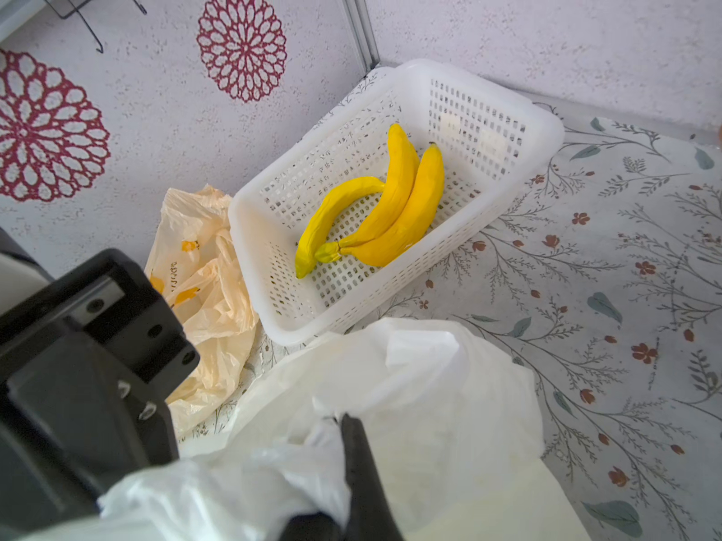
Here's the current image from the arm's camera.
the white basket @ (516,107) camera distance	33 centimetres
Distance (the spot at (66,152), the white basket @ (516,107))	67 centimetres
lens-to-spot at (661,32) distance	35 centimetres
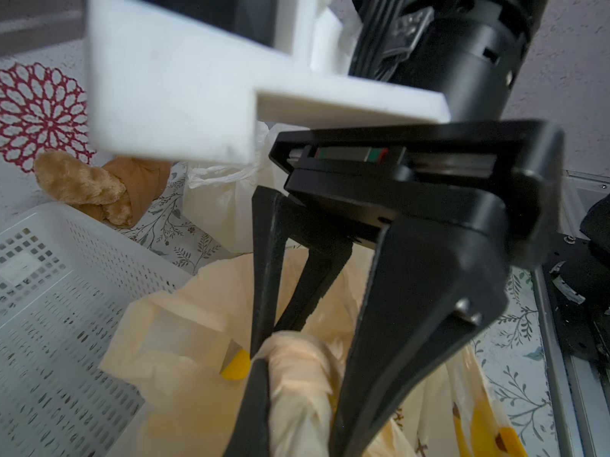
the spot at (196,24) camera distance	4 centimetres
Distance (the spot at (534,343), the spot at (557,101))	45 centimetres
lens-to-spot at (534,343) distance	34 centimetres
